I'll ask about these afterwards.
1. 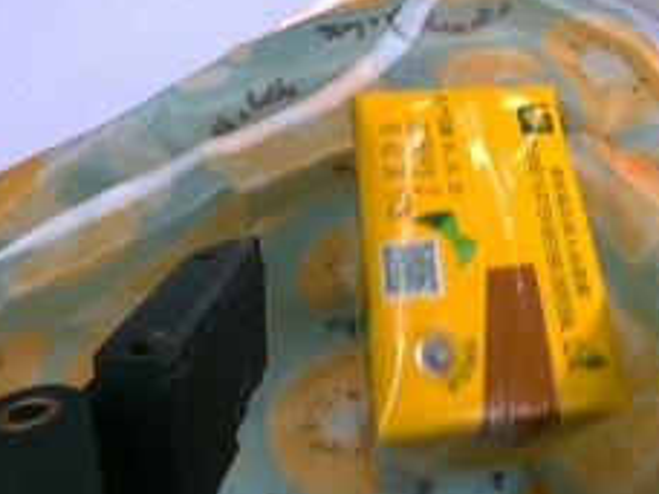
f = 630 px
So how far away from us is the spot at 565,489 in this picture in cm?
Estimated at 16.2 centimetres.
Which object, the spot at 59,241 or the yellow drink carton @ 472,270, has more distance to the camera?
I'd go with the spot at 59,241.
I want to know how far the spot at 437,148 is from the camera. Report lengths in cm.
I'd estimate 10.9 centimetres.
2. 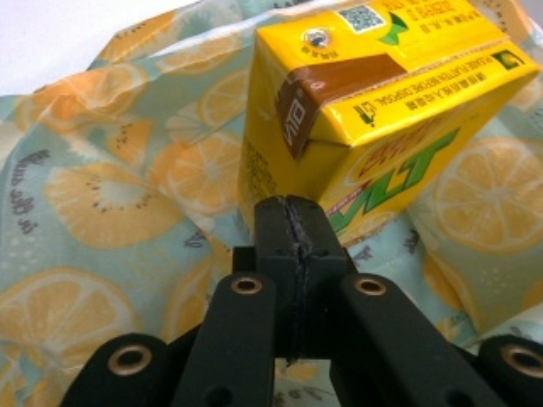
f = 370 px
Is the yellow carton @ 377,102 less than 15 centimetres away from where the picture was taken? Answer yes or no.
yes
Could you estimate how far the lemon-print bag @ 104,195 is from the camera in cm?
About 11.6 centimetres.
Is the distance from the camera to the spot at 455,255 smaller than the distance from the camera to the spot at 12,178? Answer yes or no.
no
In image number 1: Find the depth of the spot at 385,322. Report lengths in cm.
It's 9.9 centimetres away.
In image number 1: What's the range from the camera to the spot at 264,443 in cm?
19.5 centimetres from the camera.
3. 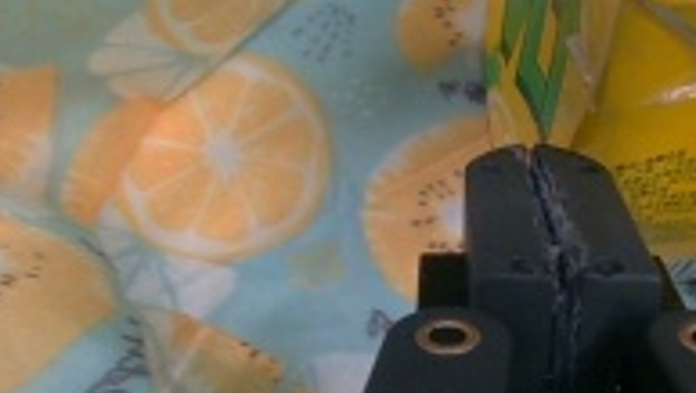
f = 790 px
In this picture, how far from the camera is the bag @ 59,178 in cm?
It's 17.0 centimetres away.
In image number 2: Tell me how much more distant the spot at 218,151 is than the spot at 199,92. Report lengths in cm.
I'd say 4.1 centimetres.
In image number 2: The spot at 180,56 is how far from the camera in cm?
Depth: 13.9 centimetres.
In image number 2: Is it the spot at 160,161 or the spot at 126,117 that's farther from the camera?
Farther: the spot at 160,161
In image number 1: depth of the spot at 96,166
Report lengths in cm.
16.8 centimetres, roughly.
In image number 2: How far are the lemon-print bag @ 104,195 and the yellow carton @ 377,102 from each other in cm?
Around 8.6 centimetres.
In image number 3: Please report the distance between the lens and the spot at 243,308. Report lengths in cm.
16.9 centimetres or so.
